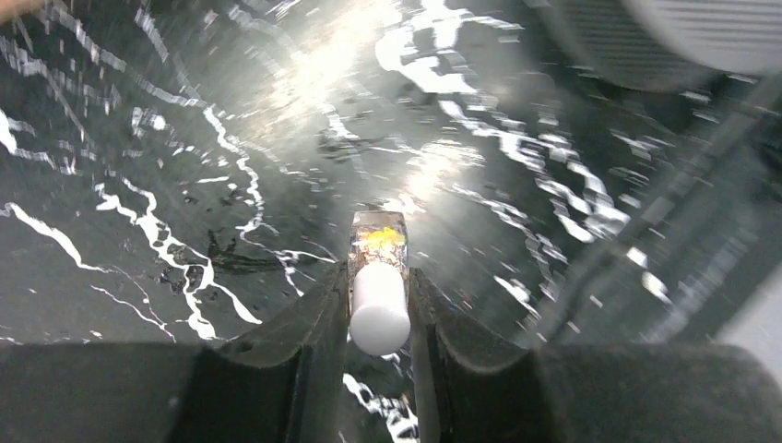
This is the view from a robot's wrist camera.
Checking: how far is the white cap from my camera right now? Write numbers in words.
Ten centimetres
